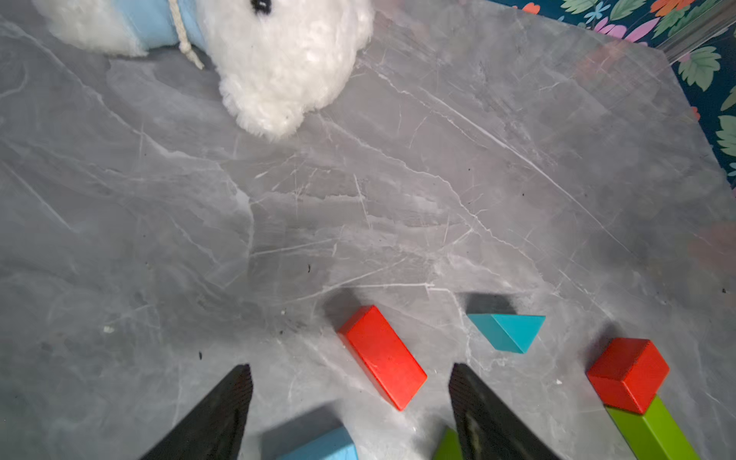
Checking: how far is pixel column 456, row 156 from my camera right now, in centimetres? Answer in JSON. Answer: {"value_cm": 27.8}
I'm trying to tell which is farther from the camera, pixel column 239, row 165 or the red brick at column 382, row 357. Answer in JSON. Answer: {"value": "pixel column 239, row 165"}
What distance is there between pixel column 250, row 112 and the red brick at column 382, row 357, in centimetres? Answer in JSON. Answer: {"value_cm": 18.8}
Does pixel column 640, row 293 or pixel column 539, row 359 sit farther from the camera? Answer in JSON. Answer: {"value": "pixel column 640, row 293"}
i need the depth for pixel column 661, row 213
Use centimetres. Answer in JSON. Answer: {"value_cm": 34.5}
